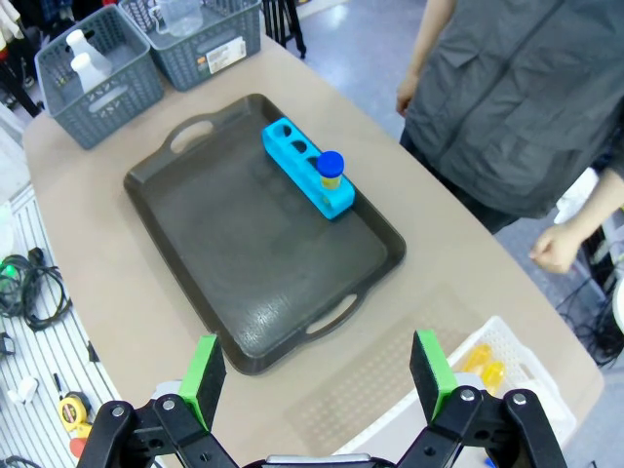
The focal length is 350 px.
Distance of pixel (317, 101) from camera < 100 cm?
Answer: Yes.
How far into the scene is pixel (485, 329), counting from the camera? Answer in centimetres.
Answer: Approx. 39.6 cm.
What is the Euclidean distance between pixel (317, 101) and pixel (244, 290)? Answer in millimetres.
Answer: Approx. 361 mm.
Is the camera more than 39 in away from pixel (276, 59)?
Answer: No.
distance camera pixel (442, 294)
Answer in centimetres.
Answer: Approx. 48.3 cm.
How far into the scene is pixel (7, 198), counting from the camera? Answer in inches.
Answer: Approx. 57.9 in.
